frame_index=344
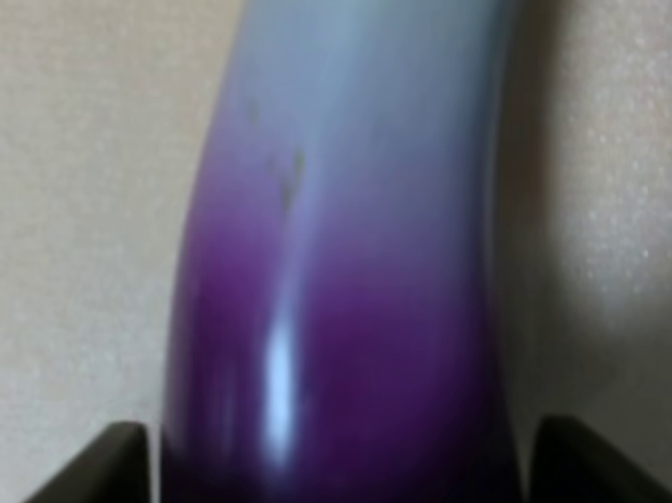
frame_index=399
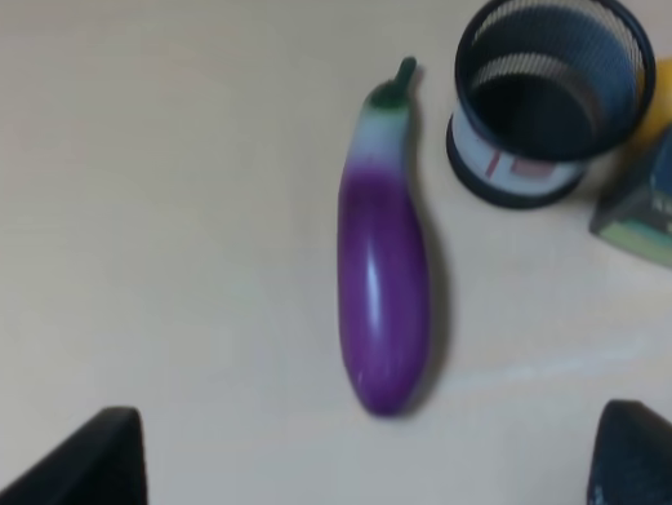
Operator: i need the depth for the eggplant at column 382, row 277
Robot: roughly 39.5 cm
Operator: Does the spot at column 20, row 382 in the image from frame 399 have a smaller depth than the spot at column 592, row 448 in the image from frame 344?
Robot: no
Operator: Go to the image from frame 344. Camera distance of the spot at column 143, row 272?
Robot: roughly 13.0 cm
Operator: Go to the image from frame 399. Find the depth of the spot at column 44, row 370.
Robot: roughly 41.9 cm
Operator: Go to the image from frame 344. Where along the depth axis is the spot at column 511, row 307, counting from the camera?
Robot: roughly 12.6 cm
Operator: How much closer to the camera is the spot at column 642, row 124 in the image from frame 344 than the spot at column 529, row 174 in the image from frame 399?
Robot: 26.7 cm
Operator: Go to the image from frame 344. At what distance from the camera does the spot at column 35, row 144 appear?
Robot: roughly 12.8 cm
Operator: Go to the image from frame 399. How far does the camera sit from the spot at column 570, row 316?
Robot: roughly 42.6 cm
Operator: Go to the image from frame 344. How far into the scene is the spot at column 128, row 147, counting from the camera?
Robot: roughly 12.7 cm
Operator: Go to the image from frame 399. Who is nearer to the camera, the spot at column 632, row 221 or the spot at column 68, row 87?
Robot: the spot at column 632, row 221
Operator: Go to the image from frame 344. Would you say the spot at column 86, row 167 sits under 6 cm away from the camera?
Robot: no
